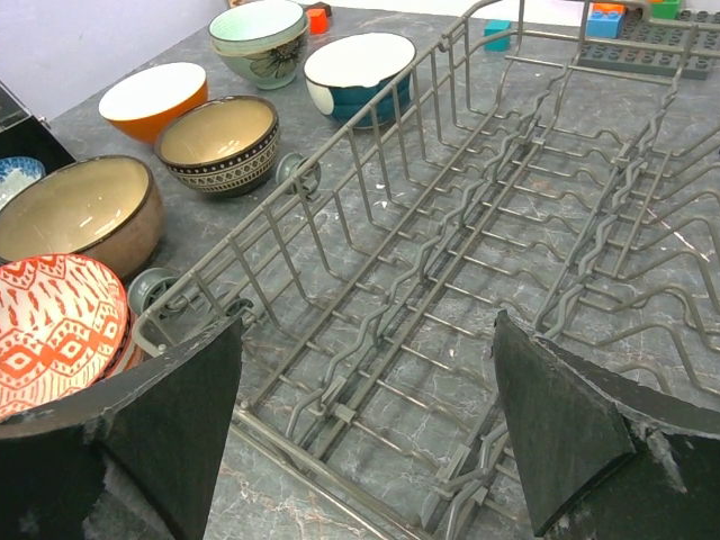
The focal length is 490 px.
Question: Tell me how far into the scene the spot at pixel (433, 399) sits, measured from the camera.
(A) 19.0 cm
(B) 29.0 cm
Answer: B

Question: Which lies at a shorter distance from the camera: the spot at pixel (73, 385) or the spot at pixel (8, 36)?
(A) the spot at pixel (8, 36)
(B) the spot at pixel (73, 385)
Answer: B

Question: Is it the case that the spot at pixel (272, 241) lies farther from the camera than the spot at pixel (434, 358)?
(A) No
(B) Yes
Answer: B

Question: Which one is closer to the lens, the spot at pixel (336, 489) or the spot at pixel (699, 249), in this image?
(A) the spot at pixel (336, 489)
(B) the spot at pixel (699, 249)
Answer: A

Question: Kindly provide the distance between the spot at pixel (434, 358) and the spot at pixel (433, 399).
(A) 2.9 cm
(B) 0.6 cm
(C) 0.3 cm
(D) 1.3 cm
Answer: A

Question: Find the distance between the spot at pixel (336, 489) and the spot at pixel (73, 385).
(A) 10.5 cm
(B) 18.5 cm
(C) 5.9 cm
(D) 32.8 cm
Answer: B

